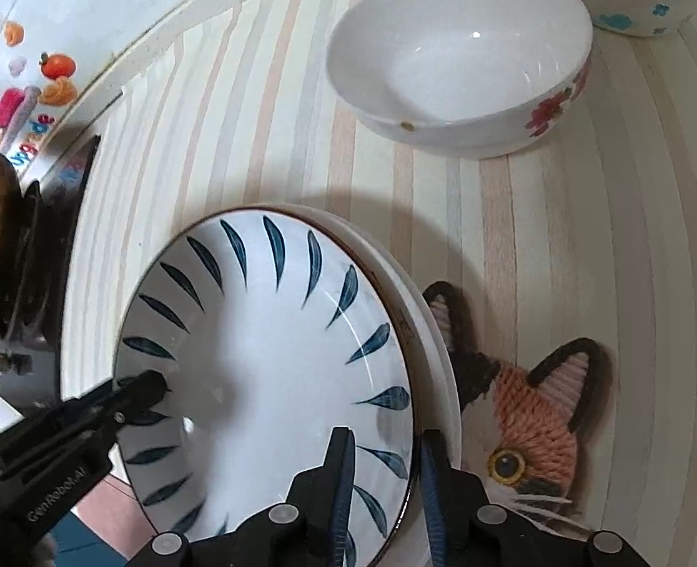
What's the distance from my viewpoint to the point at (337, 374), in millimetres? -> 151 millimetres or so.
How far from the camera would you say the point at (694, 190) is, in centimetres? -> It's about 11.7 centimetres away.
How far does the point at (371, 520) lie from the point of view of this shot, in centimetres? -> It's about 12.1 centimetres away.
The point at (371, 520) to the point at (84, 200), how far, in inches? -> I get 18.7 inches.
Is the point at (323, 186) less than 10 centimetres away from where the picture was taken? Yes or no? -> no
